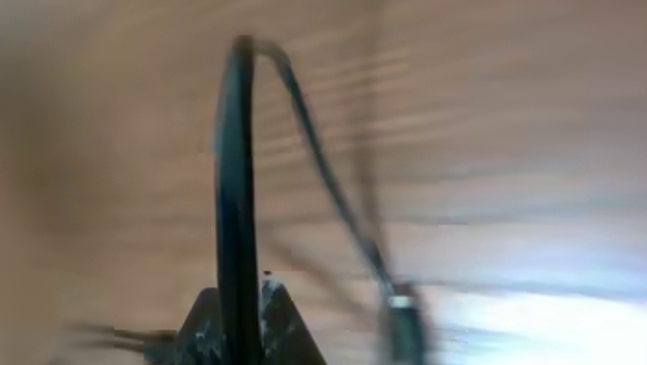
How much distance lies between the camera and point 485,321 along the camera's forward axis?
23.2 cm

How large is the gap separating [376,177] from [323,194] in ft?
0.084

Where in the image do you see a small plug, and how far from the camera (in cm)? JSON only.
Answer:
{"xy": [402, 319], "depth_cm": 24.8}

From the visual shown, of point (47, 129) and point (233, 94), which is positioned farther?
point (47, 129)

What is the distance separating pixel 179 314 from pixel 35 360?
16.0cm

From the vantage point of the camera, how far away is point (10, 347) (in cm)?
41.4

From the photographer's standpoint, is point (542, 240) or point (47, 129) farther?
point (47, 129)

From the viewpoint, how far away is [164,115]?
0.287 metres

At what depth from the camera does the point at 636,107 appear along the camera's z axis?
0.192 meters

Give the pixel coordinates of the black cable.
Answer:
[233, 168]

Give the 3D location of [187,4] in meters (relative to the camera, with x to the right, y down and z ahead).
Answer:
(-0.063, -0.082, 0.265)

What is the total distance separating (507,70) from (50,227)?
0.929 feet

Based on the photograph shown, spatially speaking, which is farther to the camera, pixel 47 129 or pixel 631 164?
pixel 47 129

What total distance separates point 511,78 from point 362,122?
0.185ft

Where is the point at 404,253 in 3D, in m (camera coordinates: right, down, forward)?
(0.030, 0.027, 0.241)

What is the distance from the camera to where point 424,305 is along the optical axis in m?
0.242

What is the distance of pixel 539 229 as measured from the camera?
0.703 feet

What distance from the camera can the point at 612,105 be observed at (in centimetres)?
19.5

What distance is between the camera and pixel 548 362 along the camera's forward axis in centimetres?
22.4
